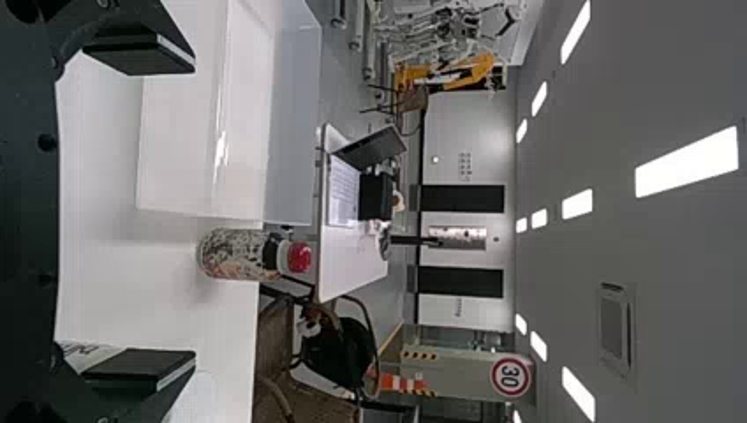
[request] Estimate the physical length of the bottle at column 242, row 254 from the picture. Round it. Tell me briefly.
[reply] That's around 5 inches.
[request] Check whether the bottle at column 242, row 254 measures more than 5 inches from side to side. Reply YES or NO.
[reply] NO
